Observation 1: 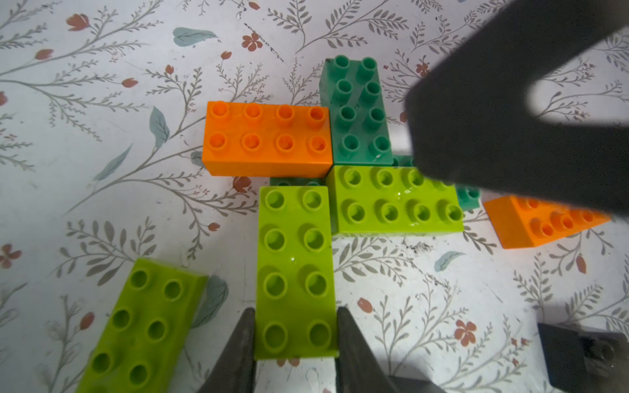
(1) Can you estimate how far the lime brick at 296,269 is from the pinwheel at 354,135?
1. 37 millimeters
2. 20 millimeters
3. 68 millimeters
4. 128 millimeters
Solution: 3
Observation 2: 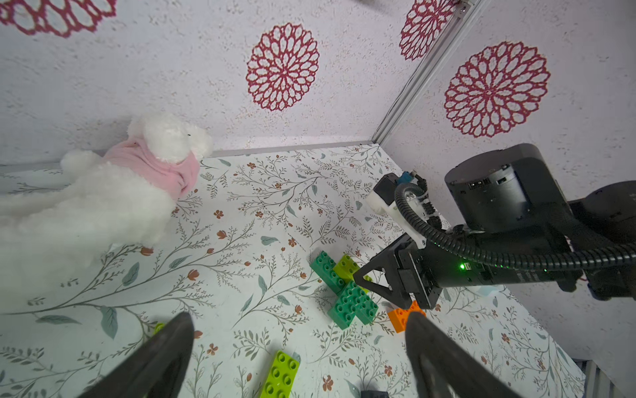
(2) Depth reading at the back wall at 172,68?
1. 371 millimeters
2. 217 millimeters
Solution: 1
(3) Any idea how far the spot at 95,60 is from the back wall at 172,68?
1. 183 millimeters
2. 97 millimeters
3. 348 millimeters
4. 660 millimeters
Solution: 2
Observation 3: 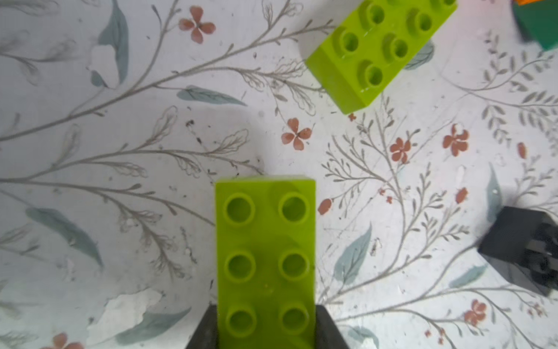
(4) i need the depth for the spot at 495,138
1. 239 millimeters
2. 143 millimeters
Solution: 2
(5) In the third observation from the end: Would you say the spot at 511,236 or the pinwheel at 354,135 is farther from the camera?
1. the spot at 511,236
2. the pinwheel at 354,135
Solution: 1
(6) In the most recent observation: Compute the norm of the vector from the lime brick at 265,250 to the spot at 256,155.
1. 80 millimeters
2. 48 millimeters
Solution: 2
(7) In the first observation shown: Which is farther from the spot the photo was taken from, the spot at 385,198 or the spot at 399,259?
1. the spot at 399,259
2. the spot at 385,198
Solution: 1
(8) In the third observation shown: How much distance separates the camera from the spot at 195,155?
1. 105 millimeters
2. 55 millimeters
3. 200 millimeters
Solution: 1
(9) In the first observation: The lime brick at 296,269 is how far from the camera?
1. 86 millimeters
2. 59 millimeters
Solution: 1
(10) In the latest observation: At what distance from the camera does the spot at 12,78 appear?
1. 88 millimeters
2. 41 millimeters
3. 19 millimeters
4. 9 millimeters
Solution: 1
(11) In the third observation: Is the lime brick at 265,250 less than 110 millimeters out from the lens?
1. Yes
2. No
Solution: 1
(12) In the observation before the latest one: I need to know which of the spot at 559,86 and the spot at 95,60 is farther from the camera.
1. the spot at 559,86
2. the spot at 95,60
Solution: 1
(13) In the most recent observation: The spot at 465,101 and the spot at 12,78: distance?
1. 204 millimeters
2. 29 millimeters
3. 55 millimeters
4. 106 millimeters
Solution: 1
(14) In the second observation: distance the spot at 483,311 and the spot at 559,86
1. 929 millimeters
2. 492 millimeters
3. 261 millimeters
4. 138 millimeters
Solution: 2
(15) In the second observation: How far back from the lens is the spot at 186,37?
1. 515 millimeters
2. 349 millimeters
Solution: 2
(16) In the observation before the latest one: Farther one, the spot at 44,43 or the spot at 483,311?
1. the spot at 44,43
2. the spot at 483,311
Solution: 2
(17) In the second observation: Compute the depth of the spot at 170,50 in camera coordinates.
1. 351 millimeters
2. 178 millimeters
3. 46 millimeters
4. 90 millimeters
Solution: 1
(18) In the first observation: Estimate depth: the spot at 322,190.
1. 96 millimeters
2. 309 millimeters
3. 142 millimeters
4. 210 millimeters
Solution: 1
